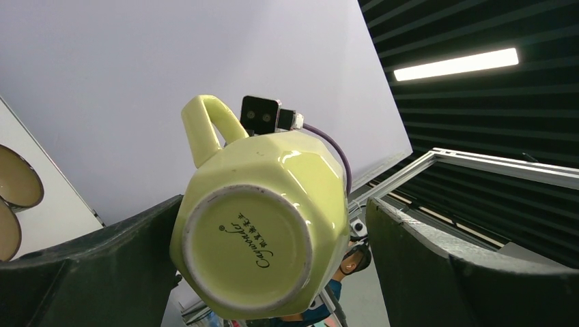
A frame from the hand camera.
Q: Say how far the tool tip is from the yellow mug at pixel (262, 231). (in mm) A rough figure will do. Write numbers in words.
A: fifty millimetres
